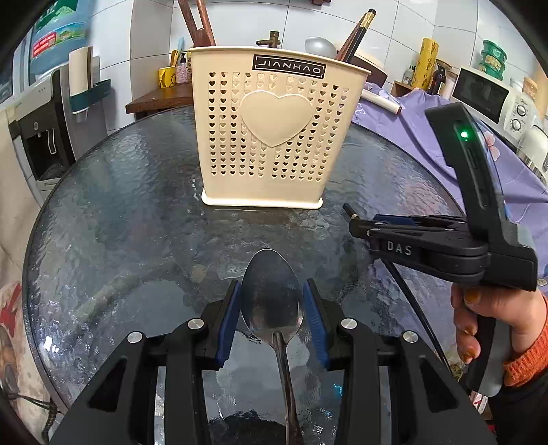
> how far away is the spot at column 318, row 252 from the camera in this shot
about 19.4 centimetres
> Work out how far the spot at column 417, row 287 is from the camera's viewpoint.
about 17.8 centimetres
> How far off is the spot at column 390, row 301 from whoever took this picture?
about 16.5 centimetres
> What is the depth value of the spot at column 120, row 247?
about 16.5 centimetres
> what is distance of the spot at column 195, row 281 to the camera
about 15.8 centimetres
